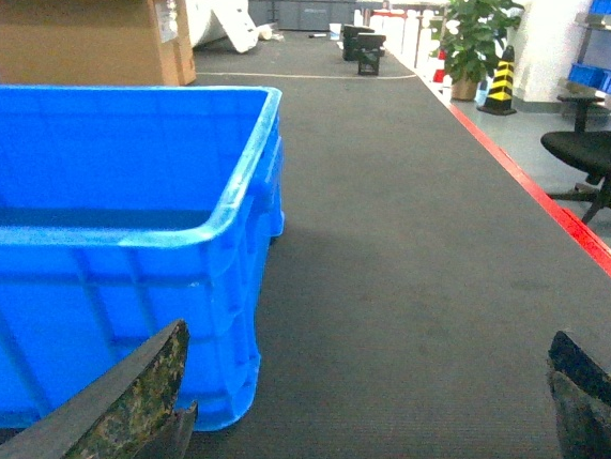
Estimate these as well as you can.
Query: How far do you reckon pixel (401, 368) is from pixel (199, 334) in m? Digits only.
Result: 0.182
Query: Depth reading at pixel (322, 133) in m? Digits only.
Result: 0.945
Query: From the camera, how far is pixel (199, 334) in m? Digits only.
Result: 0.266
